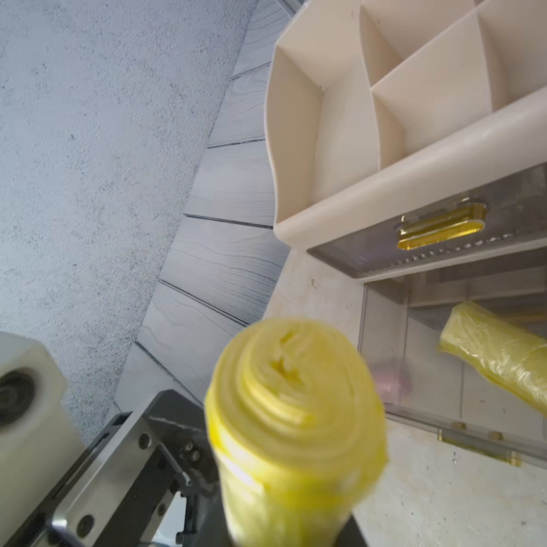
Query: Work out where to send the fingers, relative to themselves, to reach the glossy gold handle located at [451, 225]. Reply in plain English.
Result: Travel 94 mm to the right, 39 mm up and 108 mm forward.
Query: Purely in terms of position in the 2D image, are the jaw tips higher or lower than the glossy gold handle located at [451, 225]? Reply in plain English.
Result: In the 2D image, the jaw tips appear lower than the glossy gold handle located at [451, 225].
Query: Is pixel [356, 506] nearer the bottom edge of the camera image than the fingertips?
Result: Yes.
